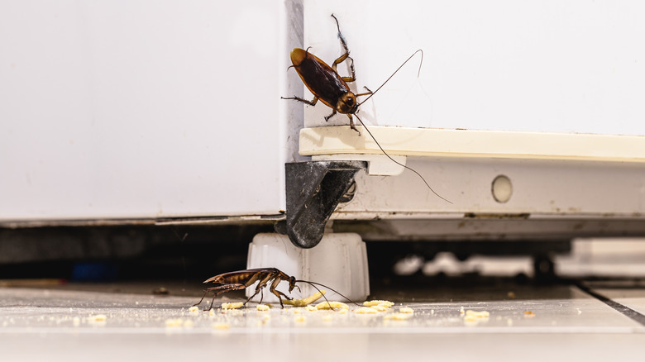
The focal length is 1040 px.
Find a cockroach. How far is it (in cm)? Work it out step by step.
Position in the image: (339, 88)
Edge pixels: (294, 49), (451, 202)
Size in pixels = sqrt((451 - 294)^2 + (202 - 49)^2) = 219 px
Actual size: about 8.4 cm
Distance = focal length * actual size / size in pixels = 1040 * 8.4 / 219 = 39.9 cm
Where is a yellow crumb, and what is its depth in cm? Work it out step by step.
Position in the image: (305, 300)
Edge pixels: (284, 303), (324, 294)
Size in pixels = sqrt((324 - 284)^2 + (303 - 294)^2) = 41 px
Actual size: about 1.7 cm
Distance = focal length * actual size / size in pixels = 1040 * 1.7 / 41 = 43.1 cm
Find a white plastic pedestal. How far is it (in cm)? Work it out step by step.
Position in the image: (313, 265)
Edge pixels: (247, 259), (367, 270)
Size in pixels = sqrt((367 - 247)^2 + (270 - 259)^2) = 121 px
Actual size: about 5.1 cm
Distance = focal length * actual size / size in pixels = 1040 * 5.1 / 121 = 43.8 cm
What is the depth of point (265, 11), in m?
0.43
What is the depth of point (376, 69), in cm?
40.9
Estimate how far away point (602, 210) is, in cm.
48.8
